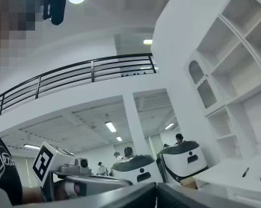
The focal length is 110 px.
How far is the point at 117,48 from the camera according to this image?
3.819 meters

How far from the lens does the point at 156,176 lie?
3.556 feet

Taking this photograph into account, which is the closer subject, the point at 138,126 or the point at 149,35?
the point at 138,126

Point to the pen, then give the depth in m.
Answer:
[246, 171], 0.363 m

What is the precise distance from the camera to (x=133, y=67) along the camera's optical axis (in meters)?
3.074

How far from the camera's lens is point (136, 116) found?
2206mm

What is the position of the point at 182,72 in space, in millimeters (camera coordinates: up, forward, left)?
(556, 1756, -845)

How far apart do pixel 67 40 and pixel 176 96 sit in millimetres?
3789

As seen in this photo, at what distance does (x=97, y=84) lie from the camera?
8.242 feet

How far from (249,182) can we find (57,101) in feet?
9.950

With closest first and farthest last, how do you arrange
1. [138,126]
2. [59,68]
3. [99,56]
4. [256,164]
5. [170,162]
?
[256,164], [170,162], [138,126], [59,68], [99,56]

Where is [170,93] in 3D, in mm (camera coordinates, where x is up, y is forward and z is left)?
(249, 2376, -851)

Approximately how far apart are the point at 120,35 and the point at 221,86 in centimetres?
380.7

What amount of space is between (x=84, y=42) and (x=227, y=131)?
14.435 ft

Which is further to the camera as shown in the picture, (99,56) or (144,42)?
(144,42)

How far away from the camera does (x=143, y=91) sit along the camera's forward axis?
2470 millimetres

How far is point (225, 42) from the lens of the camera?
2.723 ft

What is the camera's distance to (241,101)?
71.1 centimetres
